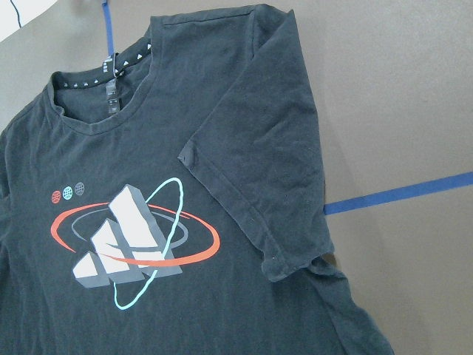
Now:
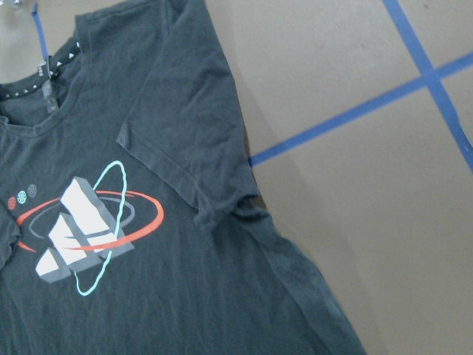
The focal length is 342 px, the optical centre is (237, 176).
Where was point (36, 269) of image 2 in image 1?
[73, 270]
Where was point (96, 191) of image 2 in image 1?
[149, 204]
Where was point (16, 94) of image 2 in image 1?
[75, 85]
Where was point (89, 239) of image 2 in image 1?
[134, 253]
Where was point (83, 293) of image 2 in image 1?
[120, 307]
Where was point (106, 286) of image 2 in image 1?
[146, 305]
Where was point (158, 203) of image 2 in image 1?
[215, 231]
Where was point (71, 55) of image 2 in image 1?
[139, 56]
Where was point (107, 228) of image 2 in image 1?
[155, 245]
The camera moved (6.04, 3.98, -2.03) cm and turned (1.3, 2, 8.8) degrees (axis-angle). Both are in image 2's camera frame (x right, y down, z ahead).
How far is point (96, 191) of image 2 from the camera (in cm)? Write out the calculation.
Match in image 1: (149, 204)
Lens distortion: small
Without the rotation = (149, 204) rotated by (-1.3, -2, -8.8) degrees = (142, 226)
Shift in x = 142 - 96 = 46 px
Pixels from centre = 142 - 237 = -95 px
Depth = (focal length * move right - pixels from centre * move ahead) / shift = (342 * 6.04 - (-95) * (-2.03)) / 46 = (2065.68 - 192.85) / 46 = 1872.83 / 46 = 40.7 cm
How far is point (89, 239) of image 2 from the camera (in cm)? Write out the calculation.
Match in image 1: (134, 253)
Lens distortion: small
Without the rotation = (134, 253) rotated by (-1.3, -2, -8.8) degrees = (134, 278)
Shift in x = 134 - 89 = 45 px
Pixels from centre = 134 - 237 = -103 px
Depth = (focal length * move right - pixels from centre * move ahead) / shift = (342 * 6.04 - (-103) * (-2.03)) / 45 = (2065.68 - 209.09) / 45 = 1856.59 / 45 = 41.3 cm
